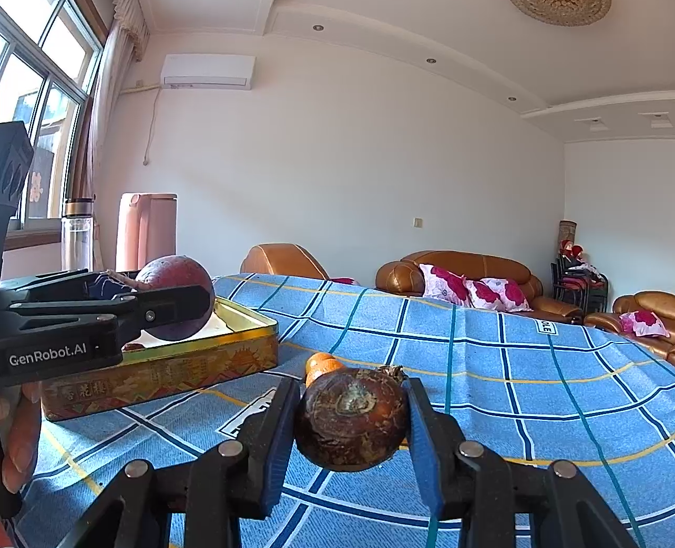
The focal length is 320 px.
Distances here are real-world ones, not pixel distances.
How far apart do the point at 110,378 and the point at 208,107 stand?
8.955 feet

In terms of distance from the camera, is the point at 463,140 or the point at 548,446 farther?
the point at 463,140

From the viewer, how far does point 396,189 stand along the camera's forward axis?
9.684 ft

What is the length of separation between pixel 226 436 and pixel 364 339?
265 millimetres

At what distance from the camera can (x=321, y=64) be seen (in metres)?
2.535

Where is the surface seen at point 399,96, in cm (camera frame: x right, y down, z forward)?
(59.0, -176.6, 281.7)

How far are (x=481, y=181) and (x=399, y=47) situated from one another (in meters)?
1.695

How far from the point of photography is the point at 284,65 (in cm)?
243.6

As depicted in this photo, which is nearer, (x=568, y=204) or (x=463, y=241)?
(x=463, y=241)

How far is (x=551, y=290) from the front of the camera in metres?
3.525

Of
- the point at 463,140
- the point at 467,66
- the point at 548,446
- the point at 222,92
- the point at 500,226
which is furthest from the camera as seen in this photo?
the point at 500,226

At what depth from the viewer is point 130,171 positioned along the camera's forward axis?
2195mm

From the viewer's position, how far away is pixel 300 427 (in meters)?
0.097

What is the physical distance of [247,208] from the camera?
257.2cm

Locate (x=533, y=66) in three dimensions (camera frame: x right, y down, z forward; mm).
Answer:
(1915, -2148, 2293)

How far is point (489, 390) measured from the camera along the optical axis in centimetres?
31.9

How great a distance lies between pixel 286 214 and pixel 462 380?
2.490 metres
